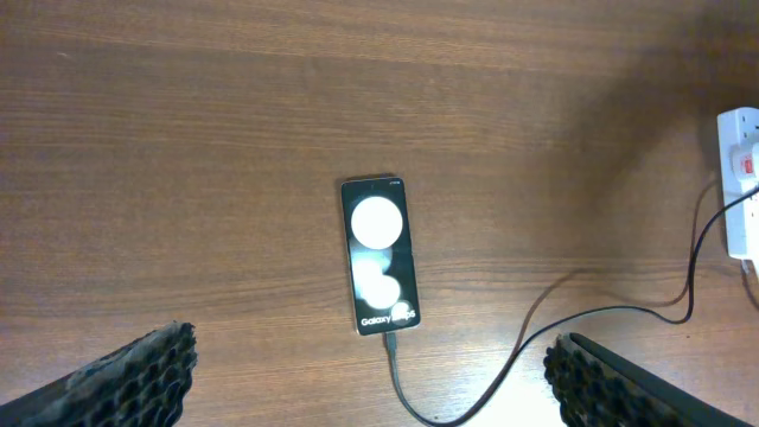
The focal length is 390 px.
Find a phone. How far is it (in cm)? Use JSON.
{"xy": [375, 214], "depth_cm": 42.0}
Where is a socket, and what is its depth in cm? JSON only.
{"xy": [739, 120], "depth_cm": 52.4}
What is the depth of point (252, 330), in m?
0.387
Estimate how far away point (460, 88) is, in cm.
46.2
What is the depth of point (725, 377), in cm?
51.5
